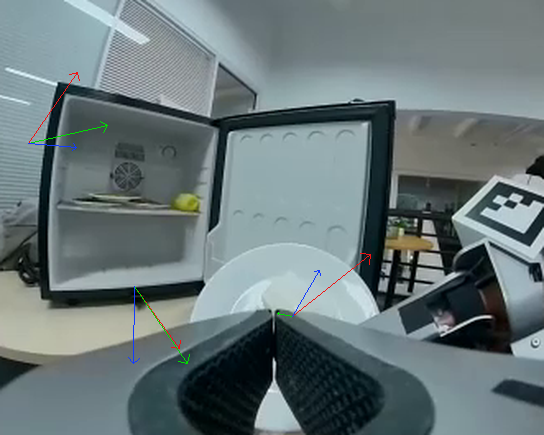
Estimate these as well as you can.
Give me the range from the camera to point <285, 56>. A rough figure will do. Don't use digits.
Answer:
Two hundred eighty-nine centimetres.
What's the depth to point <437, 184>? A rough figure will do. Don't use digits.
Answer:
Two hundred ninety-nine centimetres.
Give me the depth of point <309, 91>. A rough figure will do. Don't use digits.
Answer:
Two hundred seventy-nine centimetres.
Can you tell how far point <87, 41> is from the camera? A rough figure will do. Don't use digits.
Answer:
One hundred eleven centimetres.
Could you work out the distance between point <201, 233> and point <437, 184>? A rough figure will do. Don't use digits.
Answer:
Three hundred forty-one centimetres.
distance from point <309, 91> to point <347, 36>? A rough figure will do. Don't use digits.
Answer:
Eighty-three centimetres.
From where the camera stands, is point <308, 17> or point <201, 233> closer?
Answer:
Point <201, 233>.
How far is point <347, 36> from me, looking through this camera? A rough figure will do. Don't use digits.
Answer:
Two hundred forty-six centimetres.
